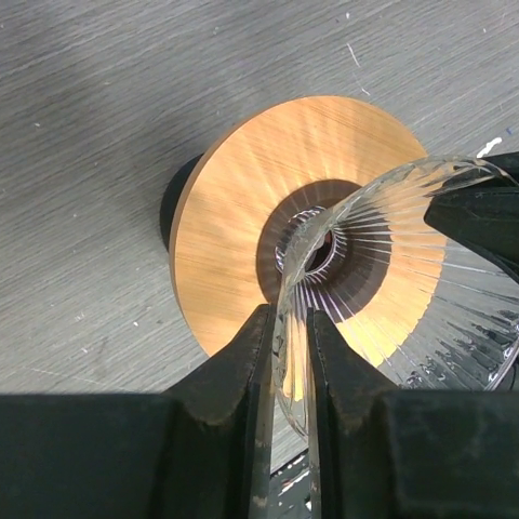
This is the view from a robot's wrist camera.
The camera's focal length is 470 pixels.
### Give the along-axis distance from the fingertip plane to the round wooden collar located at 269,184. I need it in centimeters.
The round wooden collar located at 269,184 is 4.7 cm ahead.

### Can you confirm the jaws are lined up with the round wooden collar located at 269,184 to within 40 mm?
yes

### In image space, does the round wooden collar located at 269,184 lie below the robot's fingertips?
No.

